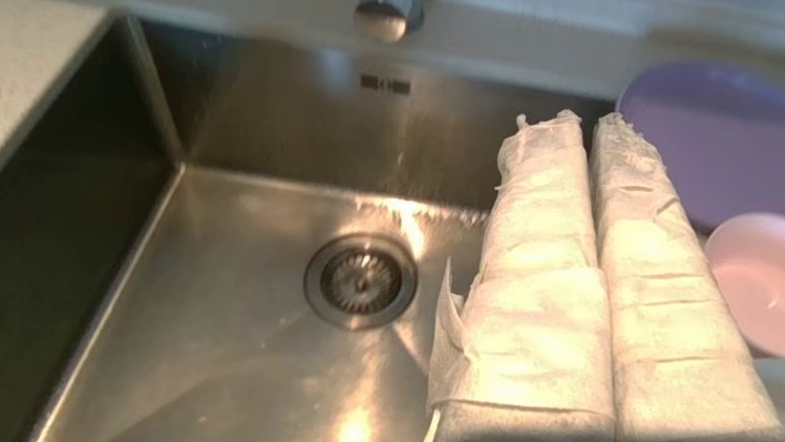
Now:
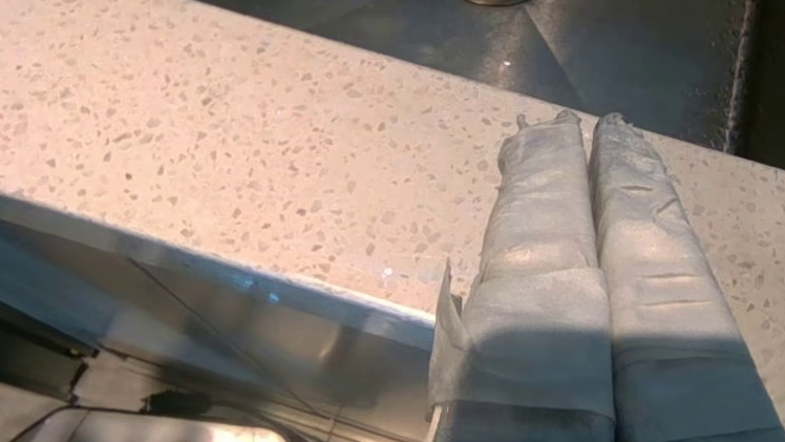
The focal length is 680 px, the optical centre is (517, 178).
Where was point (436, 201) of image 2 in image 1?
out of view
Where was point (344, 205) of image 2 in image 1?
out of view
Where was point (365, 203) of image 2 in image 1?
out of view
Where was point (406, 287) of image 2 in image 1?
out of view
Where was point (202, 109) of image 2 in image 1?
out of view
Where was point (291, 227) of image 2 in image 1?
out of view
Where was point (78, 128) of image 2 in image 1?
out of view
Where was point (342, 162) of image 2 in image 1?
out of view
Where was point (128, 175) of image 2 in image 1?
out of view
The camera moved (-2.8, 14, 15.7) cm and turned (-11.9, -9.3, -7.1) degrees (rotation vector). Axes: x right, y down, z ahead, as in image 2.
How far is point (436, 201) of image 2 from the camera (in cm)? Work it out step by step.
Same point in image 1: out of view, so can't triangulate
Depth: about 24.7 cm
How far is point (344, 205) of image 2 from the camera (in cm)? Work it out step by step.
Same point in image 1: out of view, so can't triangulate
Depth: about 24.4 cm
